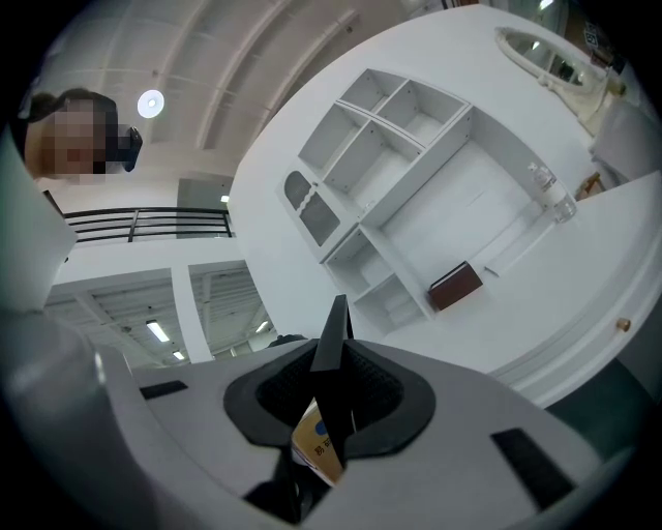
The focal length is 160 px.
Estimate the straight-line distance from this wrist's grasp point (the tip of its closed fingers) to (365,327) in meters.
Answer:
0.656

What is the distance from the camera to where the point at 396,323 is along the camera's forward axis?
0.843m

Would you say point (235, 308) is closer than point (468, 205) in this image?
No

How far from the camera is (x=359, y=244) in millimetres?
880

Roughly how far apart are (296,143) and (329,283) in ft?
4.275

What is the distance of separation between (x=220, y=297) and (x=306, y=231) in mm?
3069

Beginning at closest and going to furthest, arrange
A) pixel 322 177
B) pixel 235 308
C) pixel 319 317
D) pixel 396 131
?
pixel 396 131 < pixel 322 177 < pixel 319 317 < pixel 235 308

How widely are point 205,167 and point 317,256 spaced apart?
452.5cm

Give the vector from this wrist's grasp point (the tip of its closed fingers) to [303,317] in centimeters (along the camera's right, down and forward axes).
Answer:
(-26.5, 44.5, 131.1)

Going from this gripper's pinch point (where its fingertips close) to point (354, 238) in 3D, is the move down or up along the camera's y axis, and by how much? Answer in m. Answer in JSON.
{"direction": "up", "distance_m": 0.180}

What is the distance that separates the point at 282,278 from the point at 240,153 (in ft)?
14.429

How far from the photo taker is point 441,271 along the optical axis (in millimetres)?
696

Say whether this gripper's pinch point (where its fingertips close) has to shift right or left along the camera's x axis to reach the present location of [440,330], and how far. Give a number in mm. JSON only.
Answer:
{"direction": "right", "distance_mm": 360}

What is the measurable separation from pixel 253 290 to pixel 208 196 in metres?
3.072

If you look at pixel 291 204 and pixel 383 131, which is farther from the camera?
pixel 291 204

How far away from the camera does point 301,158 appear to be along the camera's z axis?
0.896 meters

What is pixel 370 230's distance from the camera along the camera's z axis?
0.720 m

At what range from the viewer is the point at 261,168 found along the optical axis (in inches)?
64.65

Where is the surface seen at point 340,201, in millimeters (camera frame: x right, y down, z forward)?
(41, -312, 740)

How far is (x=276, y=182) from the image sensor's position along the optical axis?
4.760ft

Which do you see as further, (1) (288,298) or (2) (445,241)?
(1) (288,298)

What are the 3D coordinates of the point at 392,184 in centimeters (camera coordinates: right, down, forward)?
(24.1, -31.9, 56.4)

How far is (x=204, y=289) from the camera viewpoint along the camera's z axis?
2231 mm

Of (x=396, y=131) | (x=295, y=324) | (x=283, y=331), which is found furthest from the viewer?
(x=283, y=331)

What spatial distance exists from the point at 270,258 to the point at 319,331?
0.941m

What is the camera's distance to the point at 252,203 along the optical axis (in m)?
1.824

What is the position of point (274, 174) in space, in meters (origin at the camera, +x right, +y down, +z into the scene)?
(-0.614, -0.957, 1.471)
